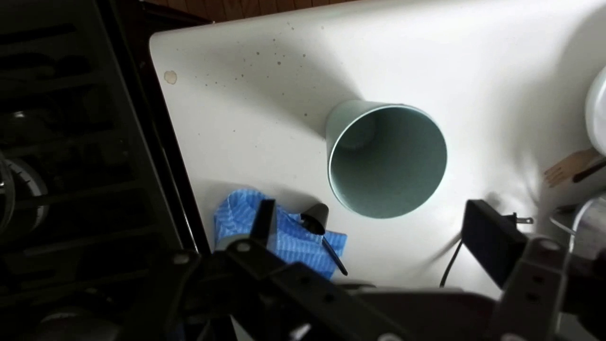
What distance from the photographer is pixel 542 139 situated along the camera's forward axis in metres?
0.399

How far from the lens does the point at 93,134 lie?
319mm

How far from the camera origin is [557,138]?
0.400m

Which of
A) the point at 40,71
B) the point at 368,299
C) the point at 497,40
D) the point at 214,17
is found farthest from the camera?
the point at 214,17

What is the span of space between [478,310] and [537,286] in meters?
0.016

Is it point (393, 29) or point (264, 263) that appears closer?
point (264, 263)

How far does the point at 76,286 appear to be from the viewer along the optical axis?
381 millimetres

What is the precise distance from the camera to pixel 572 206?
437 millimetres

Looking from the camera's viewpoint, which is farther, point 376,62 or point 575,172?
point 575,172

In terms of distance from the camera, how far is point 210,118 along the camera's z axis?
1.162ft

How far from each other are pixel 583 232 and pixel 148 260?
1.575 ft

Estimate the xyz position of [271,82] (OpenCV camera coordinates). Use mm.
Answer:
(-34, -90, 345)

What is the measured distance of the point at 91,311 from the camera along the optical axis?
1.291ft

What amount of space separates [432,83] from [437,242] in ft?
0.658

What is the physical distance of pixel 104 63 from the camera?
29.8 centimetres

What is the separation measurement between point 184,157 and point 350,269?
9.60 inches

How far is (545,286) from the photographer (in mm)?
88

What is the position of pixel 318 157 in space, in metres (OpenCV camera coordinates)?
(0.015, -0.016, 0.381)

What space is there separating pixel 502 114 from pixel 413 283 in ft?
0.775

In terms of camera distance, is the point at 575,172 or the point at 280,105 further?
the point at 575,172

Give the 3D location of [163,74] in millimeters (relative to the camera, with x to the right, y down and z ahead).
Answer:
(-137, -95, 334)

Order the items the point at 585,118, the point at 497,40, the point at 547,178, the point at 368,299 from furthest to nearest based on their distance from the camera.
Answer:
the point at 547,178 → the point at 585,118 → the point at 497,40 → the point at 368,299

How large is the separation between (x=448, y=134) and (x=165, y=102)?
0.301 m
